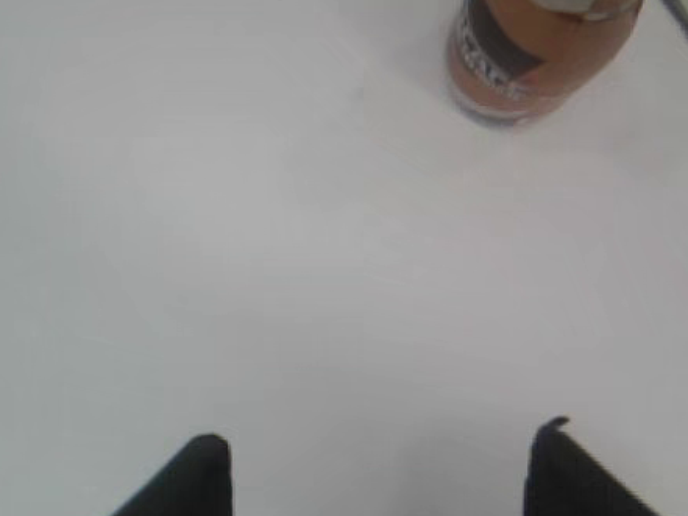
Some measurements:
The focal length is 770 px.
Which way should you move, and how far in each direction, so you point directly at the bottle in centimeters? 5.3 to the right, 6.9 up
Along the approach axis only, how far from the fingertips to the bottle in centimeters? 14.4
